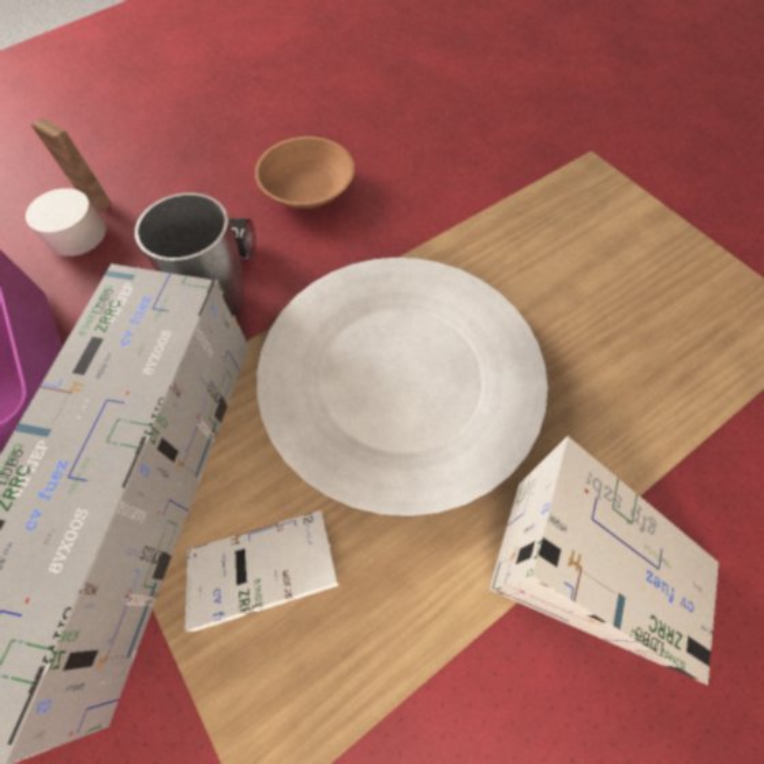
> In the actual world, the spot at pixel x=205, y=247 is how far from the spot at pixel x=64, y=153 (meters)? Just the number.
0.145
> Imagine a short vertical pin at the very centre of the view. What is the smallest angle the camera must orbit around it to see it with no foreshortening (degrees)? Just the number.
63
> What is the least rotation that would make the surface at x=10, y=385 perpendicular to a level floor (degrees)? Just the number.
90
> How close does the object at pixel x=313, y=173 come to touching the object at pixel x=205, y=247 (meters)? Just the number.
0.078
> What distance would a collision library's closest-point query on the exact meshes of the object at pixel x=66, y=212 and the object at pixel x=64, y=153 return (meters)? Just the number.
0.007
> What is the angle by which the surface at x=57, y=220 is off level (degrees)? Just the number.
0
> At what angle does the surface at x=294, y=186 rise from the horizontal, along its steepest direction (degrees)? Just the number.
0
